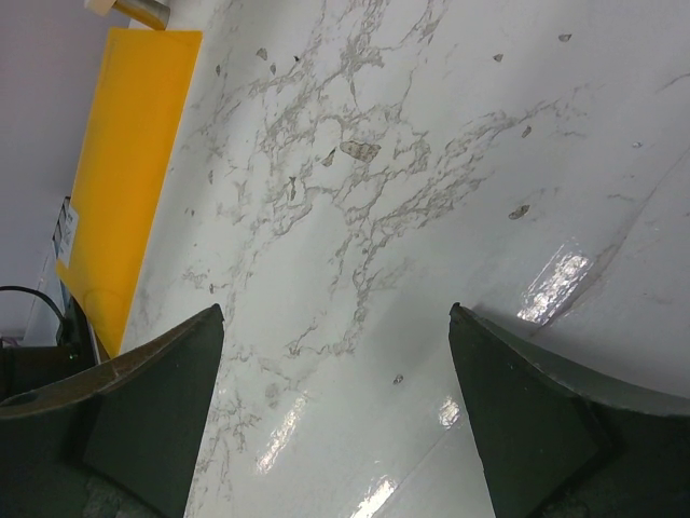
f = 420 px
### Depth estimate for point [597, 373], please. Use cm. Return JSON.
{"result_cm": 8.8}

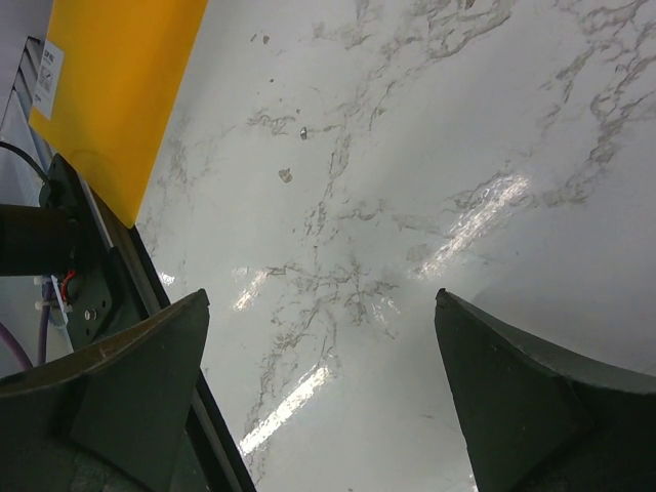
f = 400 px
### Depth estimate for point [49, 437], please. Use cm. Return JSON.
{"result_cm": 6.4}

